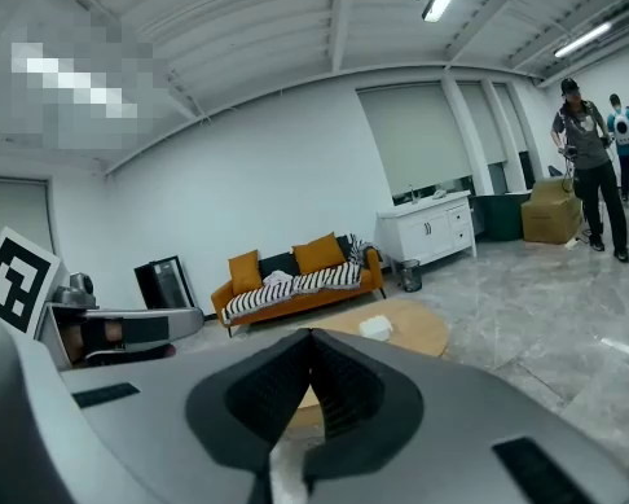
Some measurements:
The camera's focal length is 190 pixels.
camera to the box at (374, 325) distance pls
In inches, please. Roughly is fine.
28 in
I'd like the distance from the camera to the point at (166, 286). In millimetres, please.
2145 mm
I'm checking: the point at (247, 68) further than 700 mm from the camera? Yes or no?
yes
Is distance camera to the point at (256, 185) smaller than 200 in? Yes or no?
yes
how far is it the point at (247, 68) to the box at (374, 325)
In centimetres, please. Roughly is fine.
268 cm
